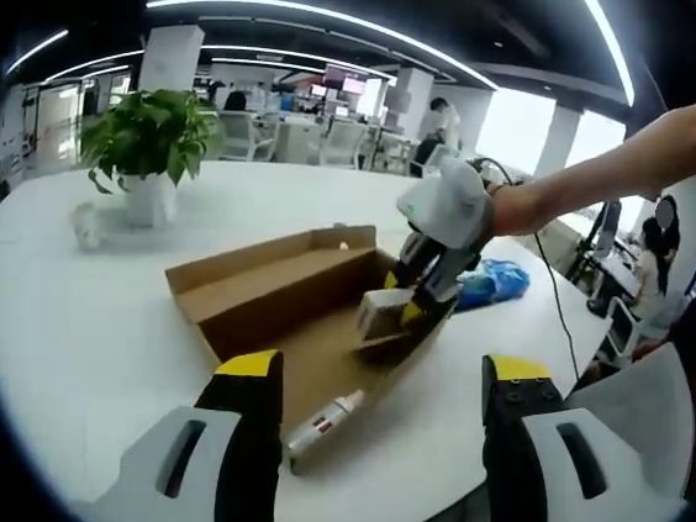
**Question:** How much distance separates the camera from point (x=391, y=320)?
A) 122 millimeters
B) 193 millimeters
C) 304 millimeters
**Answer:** C

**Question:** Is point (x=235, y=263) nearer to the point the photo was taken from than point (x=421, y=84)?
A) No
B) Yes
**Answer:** B

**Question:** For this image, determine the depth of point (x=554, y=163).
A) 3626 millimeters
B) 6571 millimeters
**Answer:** A

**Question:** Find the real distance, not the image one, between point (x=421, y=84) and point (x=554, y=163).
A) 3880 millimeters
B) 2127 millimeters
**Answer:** A

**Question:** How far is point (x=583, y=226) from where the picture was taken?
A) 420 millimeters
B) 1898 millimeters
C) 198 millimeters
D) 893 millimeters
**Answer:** B

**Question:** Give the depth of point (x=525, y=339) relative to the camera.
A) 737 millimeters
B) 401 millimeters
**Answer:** B

